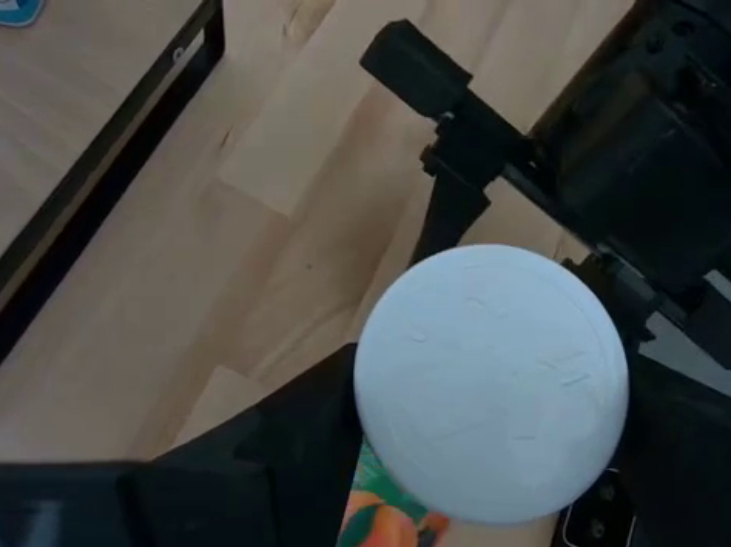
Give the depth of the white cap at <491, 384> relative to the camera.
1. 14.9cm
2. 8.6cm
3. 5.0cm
2.
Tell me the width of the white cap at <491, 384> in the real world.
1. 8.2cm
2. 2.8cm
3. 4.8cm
3.
